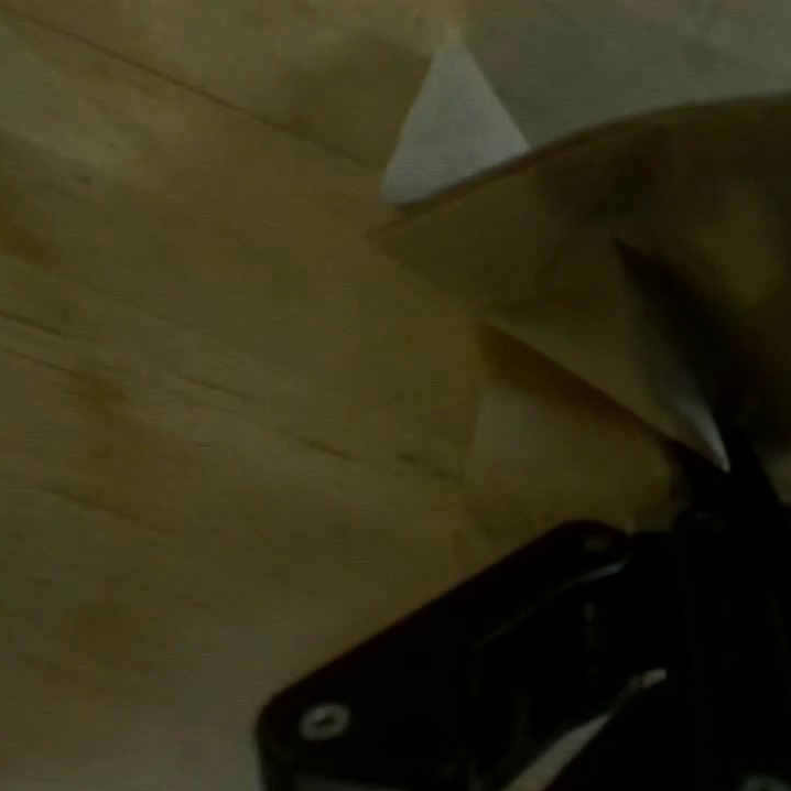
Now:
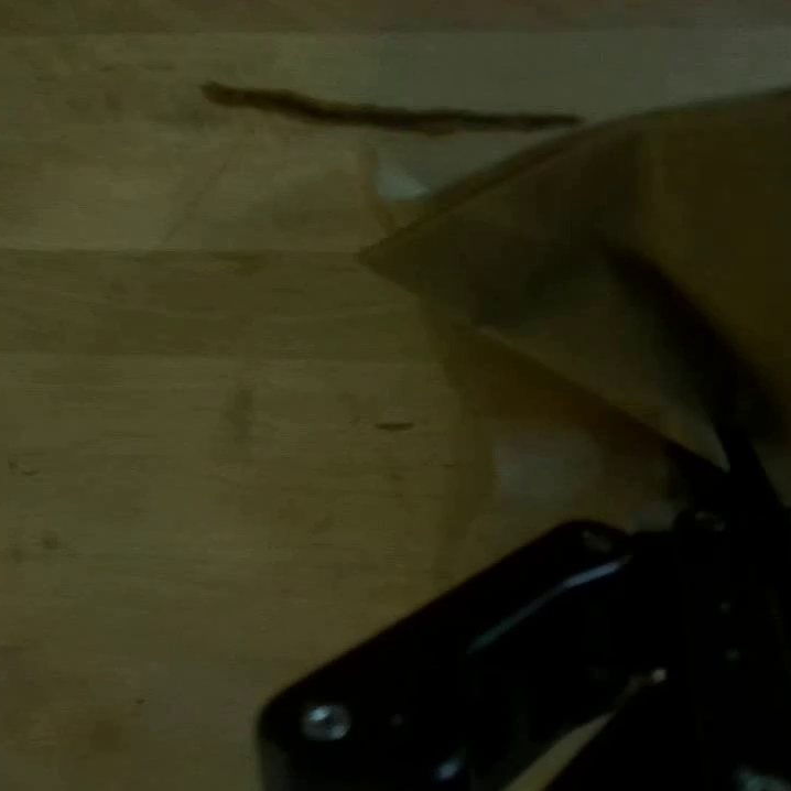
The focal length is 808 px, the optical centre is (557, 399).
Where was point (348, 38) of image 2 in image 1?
out of view
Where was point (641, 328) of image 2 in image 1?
moved
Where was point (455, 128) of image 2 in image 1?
out of view
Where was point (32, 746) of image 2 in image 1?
out of view
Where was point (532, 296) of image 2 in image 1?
moved
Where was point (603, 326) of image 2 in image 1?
moved
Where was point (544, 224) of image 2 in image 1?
moved
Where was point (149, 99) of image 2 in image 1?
out of view
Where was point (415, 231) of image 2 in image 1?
moved
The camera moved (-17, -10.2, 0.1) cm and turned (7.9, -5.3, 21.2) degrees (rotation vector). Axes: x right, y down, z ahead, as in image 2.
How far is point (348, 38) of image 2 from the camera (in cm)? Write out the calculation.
Same point in image 1: out of view, so can't triangulate
Depth ≈ 17.3 cm
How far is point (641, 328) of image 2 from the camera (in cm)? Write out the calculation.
Same point in image 1: it moved, so can't triangulate
Depth ≈ 15.5 cm
